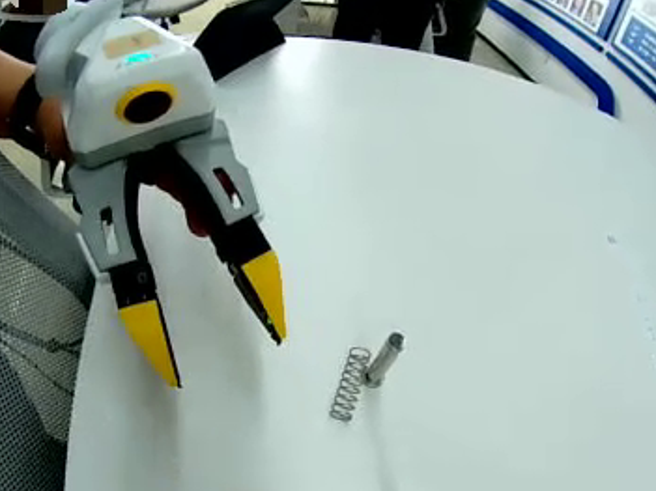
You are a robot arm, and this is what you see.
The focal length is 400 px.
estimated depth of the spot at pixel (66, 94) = 15 cm.
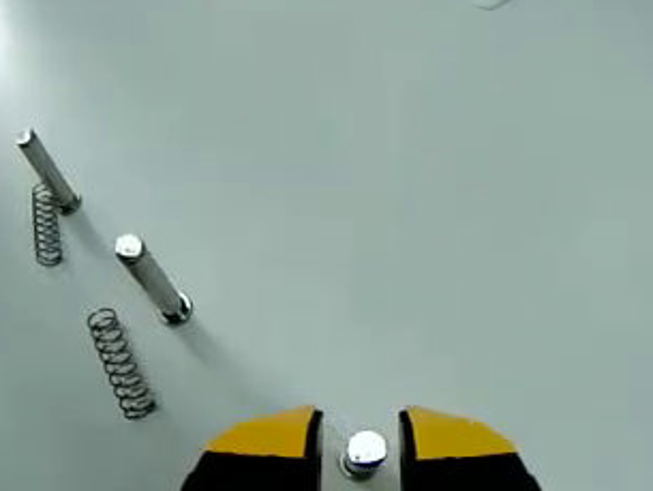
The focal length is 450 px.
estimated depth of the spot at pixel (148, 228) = 23 cm.
